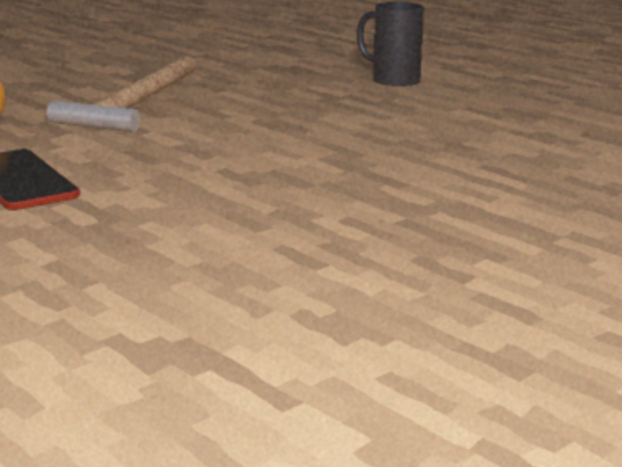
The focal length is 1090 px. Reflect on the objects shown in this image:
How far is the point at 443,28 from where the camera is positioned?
184.8 cm

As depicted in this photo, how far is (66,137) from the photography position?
124.8 cm

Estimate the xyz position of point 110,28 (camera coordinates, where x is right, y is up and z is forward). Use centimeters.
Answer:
(-33.9, 34.6, 181.3)

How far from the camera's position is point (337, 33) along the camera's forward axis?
180.0cm

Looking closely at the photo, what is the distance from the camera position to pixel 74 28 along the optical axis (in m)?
1.809

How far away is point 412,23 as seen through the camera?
1.454 m

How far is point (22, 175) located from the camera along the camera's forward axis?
1.102 metres

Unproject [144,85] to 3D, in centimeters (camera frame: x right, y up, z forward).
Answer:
(-21.4, 19.0, 138.6)

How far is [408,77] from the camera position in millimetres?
1482

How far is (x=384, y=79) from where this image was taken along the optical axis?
148.6 centimetres

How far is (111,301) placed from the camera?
0.859 m

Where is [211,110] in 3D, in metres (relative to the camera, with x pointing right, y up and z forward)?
(-0.126, 0.155, 1.363)
